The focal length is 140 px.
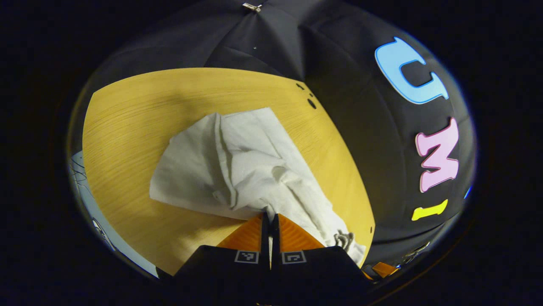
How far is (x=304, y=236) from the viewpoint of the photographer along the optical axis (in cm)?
8.6

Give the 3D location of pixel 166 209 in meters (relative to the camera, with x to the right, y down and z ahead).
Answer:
(-0.099, 0.057, 0.090)

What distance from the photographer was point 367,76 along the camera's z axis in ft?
1.007

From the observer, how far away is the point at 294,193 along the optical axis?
0.605 ft

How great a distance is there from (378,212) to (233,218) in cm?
83.8

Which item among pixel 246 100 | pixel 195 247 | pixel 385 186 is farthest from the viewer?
pixel 385 186

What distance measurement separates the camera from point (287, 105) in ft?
1.046

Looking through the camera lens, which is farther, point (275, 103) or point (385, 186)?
point (385, 186)

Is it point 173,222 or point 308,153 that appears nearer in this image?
point 173,222

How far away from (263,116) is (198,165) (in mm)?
149

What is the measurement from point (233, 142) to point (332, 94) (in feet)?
1.609

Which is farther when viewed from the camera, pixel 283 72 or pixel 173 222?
pixel 283 72

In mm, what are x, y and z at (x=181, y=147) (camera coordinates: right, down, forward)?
(-95, -10, 120)

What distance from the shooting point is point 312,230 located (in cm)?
17.6

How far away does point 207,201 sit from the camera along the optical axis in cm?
11.8

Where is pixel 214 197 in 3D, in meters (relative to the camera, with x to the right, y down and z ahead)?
(-0.059, 0.048, 0.123)

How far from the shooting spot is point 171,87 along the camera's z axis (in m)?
0.133

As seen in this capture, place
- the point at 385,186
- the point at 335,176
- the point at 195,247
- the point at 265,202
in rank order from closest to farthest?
the point at 195,247 < the point at 265,202 < the point at 335,176 < the point at 385,186

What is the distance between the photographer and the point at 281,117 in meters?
0.275

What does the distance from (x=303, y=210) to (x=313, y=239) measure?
108 millimetres

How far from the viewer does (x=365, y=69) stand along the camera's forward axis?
0.290 metres

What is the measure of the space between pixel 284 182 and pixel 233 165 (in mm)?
76

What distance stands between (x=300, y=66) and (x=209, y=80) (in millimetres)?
419
